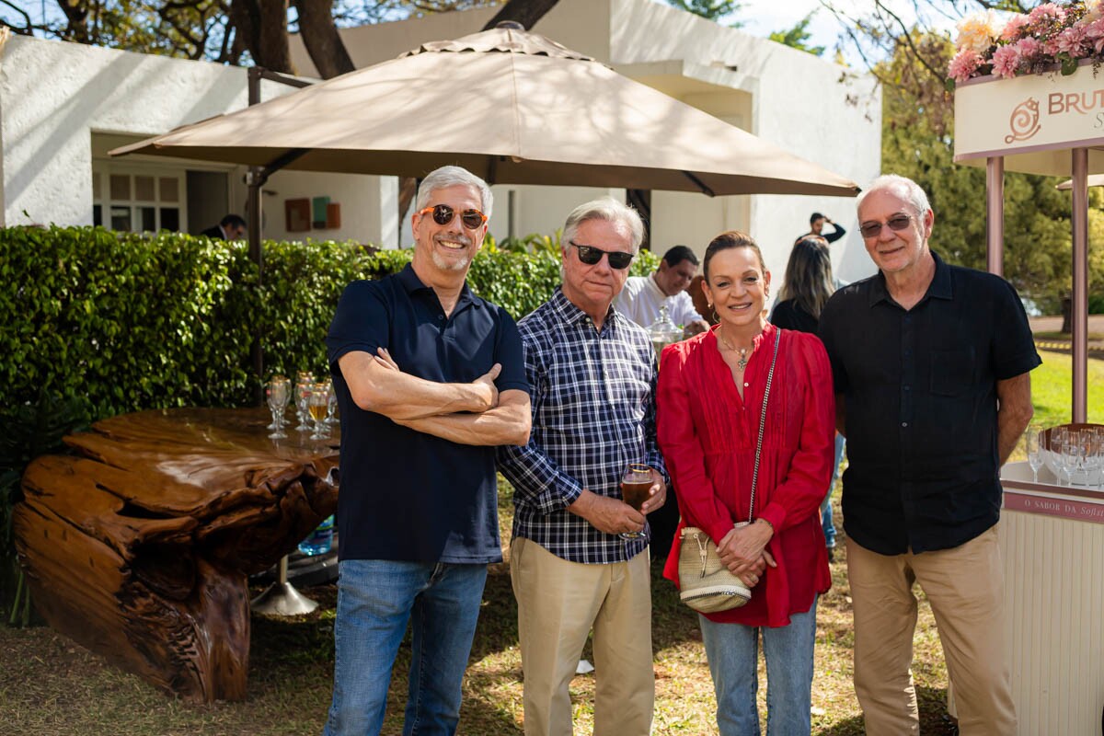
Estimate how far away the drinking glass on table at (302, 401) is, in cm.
492.2
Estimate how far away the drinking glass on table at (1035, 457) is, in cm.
406.6
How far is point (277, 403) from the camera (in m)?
4.895
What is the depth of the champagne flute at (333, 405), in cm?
500.4
